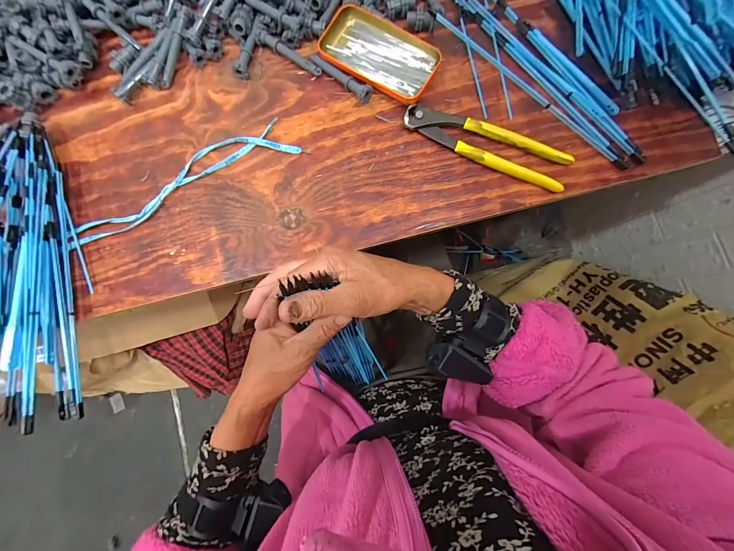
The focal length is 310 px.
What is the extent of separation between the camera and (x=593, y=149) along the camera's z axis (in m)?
0.387

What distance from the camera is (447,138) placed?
0.386 metres

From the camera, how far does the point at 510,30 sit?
1.340ft

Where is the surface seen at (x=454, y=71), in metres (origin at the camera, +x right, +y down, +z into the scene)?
(0.113, -0.263, 0.406)

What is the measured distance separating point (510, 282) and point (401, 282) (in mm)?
768

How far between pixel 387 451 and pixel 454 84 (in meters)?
0.438

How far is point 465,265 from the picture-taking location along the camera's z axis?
1156 mm

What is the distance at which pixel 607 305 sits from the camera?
2.396 ft

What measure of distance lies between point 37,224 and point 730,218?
112.5cm

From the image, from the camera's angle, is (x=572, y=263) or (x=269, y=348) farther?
(x=572, y=263)

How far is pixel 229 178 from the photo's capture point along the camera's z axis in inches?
15.59

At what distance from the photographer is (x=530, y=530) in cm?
18.6

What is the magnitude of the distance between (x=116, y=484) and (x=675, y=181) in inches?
77.88

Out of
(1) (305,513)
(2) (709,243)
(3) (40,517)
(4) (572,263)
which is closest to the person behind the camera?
(1) (305,513)

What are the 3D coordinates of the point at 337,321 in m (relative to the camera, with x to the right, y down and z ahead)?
(-0.027, 0.043, 0.289)

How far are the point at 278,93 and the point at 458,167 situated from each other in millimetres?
254

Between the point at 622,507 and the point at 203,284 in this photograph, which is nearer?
the point at 622,507

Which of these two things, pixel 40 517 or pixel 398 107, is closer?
pixel 398 107

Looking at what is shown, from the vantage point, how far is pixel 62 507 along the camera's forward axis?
1.166 meters

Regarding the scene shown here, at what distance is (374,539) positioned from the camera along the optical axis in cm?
20.4

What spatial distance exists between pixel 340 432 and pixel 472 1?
58.9cm

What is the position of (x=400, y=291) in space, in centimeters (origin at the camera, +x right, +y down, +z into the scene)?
(2.9, 1.3, 27.1)

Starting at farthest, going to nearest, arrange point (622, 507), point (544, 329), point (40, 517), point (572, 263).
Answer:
point (40, 517) → point (572, 263) → point (544, 329) → point (622, 507)
